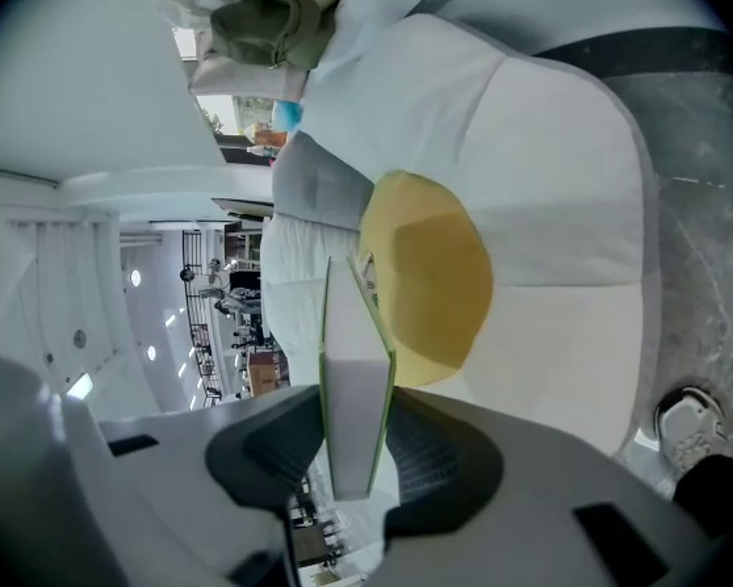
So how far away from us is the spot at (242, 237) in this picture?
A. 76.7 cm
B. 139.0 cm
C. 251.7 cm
C
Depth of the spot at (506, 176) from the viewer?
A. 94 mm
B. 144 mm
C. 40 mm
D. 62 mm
B
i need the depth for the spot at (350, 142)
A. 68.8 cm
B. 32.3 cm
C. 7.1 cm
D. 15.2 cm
B
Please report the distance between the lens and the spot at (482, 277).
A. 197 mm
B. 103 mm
A
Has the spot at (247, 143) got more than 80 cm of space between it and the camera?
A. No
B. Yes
B
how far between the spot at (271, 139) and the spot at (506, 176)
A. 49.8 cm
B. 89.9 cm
B
